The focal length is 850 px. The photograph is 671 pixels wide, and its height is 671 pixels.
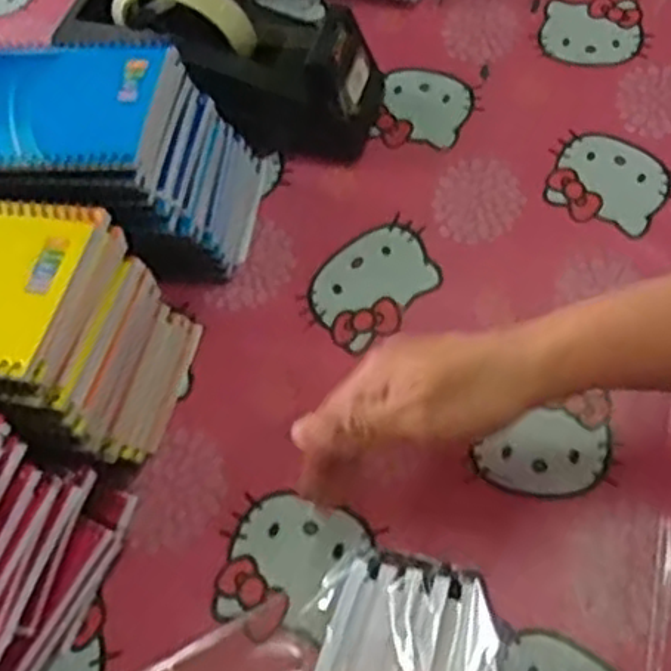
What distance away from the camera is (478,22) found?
629mm

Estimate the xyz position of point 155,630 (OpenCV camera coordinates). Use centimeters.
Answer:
(-8.8, 14.8, 49.7)

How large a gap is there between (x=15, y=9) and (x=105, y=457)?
1.444ft

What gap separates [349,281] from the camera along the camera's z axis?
0.559 m

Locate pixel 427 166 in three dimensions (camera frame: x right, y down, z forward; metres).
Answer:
(0.065, -0.119, 0.581)

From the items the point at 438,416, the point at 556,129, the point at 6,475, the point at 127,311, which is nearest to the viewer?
the point at 438,416

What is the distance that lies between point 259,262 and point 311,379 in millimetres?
95

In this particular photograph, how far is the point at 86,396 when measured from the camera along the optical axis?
472mm

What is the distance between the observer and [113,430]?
0.506 m

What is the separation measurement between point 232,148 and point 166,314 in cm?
11.9

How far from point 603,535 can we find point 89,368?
0.929ft

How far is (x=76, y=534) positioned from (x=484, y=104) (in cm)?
37.1

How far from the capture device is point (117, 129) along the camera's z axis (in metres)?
0.473

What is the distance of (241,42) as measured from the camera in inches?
21.75

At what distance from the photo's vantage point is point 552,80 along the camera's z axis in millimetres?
592

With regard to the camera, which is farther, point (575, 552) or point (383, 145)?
point (383, 145)

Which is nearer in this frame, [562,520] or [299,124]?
[562,520]

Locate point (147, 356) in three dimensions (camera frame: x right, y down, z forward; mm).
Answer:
(-105, 9, 527)

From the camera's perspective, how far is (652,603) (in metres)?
0.442

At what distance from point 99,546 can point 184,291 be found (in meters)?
0.158

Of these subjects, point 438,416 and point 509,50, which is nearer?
point 438,416

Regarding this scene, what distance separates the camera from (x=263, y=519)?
50.8 centimetres

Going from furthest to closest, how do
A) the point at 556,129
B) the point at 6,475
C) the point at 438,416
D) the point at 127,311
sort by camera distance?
the point at 556,129, the point at 127,311, the point at 6,475, the point at 438,416
